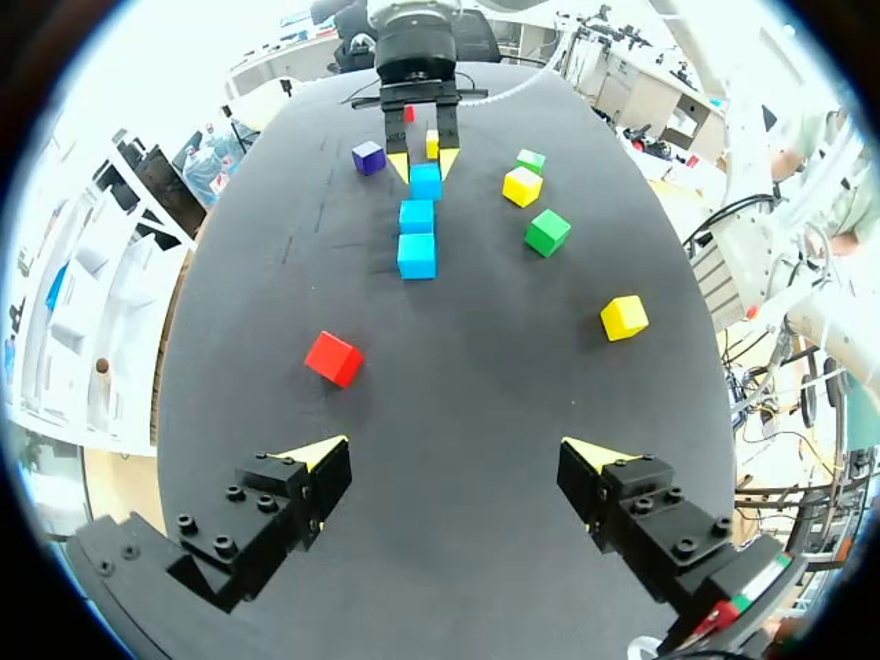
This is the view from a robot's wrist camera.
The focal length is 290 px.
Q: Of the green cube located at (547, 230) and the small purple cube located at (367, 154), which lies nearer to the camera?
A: the green cube
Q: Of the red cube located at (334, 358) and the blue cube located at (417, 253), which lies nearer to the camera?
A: the red cube
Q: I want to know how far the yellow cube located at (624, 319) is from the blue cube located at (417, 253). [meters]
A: roughly 0.18 meters
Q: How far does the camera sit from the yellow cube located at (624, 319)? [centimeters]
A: roughly 22 centimeters
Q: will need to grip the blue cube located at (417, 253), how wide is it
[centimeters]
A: roughly 3 centimeters
